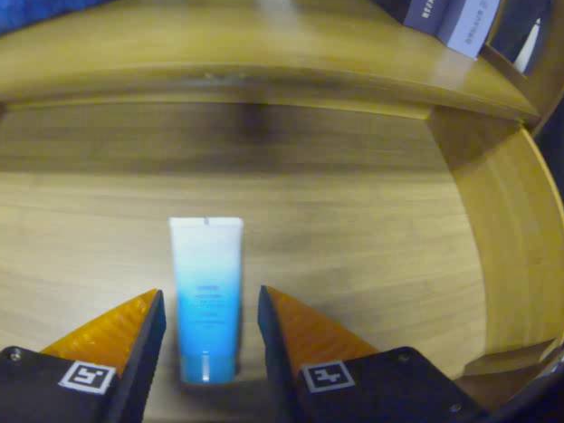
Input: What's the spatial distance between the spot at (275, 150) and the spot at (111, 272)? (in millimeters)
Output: 183 mm.
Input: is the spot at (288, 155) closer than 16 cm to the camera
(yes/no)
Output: No.
